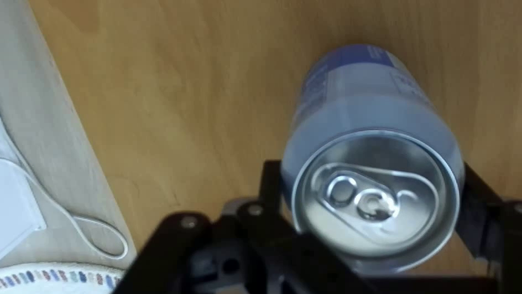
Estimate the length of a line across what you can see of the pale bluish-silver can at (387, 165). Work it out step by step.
Real size ≈ 6.3 cm
Edges: (288, 138), (461, 185)
Apparent size = sqrt((461 - 288)^2 + (185 - 138)^2) = 179 px
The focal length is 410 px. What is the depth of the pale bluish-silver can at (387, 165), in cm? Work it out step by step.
Depth = focal length * real size / apparent size = 410 * 6.3 / 179 = 14.4 cm
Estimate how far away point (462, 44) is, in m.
0.227
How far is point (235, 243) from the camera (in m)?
0.114
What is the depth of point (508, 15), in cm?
21.8
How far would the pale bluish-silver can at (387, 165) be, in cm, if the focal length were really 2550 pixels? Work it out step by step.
Depth = focal length * real size / apparent size = 2550 * 6.3 / 179 = 89.7 cm
